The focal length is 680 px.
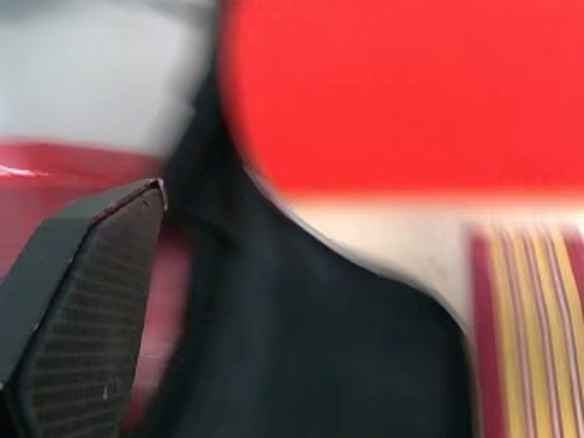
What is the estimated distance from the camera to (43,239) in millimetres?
78

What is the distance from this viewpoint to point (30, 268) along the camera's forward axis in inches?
2.90

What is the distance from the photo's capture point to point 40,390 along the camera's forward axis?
0.066 metres

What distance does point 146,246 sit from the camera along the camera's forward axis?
9.9 centimetres

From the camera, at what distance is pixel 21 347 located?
0.064 metres

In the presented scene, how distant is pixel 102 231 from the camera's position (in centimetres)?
8.0
